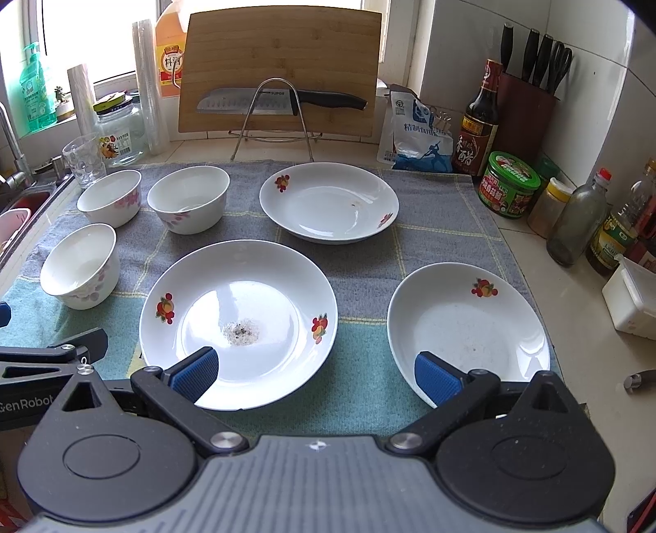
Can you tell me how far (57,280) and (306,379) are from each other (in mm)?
306

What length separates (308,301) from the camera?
0.28 metres

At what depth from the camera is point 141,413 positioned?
3.03 inches

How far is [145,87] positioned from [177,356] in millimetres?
505

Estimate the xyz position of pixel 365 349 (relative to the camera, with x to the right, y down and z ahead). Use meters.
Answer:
(0.044, 0.062, 0.270)

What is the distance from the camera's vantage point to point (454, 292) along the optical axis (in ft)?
1.00

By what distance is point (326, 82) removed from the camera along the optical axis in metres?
0.43

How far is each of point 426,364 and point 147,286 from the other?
11.74 inches

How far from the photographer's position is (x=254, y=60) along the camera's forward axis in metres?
0.41

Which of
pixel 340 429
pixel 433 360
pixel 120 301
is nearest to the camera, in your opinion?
pixel 433 360

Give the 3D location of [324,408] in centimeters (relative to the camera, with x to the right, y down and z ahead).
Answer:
(0.5, 10.3, 23.1)

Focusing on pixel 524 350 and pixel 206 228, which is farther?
pixel 206 228

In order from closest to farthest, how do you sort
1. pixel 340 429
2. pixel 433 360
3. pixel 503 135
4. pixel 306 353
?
1. pixel 433 360
2. pixel 340 429
3. pixel 306 353
4. pixel 503 135

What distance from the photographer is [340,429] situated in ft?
0.72

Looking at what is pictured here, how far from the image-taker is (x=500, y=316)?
11.29 inches

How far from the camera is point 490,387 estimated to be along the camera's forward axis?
0.07 metres

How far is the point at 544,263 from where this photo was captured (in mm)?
369

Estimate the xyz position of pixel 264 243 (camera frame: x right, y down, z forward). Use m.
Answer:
(-0.054, -0.038, 0.307)

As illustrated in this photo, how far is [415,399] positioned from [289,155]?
17.49 inches

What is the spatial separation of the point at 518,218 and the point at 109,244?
0.61 m

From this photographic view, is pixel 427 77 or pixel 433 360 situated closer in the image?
pixel 433 360

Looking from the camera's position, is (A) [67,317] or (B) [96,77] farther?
(B) [96,77]

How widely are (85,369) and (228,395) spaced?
15.8 centimetres
